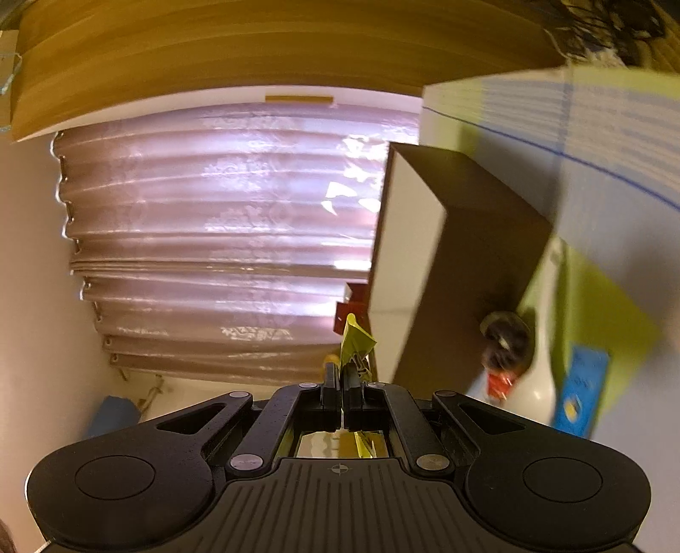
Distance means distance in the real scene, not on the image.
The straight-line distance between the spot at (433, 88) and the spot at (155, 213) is 59.7 inches.
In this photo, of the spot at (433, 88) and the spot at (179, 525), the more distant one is the spot at (433, 88).
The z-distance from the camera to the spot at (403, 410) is 3.1 inches.
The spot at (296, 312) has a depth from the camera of 72.6 inches.
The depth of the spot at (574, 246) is 7.7 inches.
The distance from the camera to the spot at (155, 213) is 58.4 inches.
